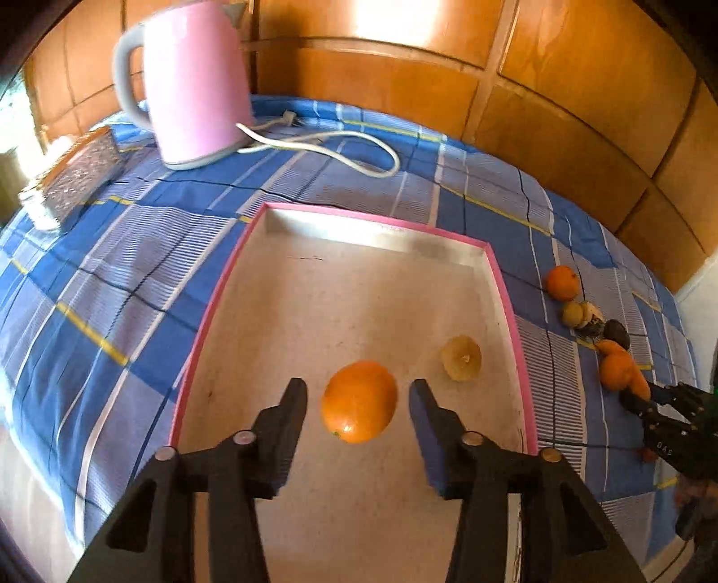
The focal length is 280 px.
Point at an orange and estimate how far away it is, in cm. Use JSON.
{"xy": [360, 395], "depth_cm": 11.3}
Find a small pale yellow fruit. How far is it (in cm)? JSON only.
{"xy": [460, 353], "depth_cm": 15.6}
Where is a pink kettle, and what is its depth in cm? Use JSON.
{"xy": [198, 122], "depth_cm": 23.5}
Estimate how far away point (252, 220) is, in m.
0.181
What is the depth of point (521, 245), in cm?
27.2
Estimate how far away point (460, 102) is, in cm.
31.5
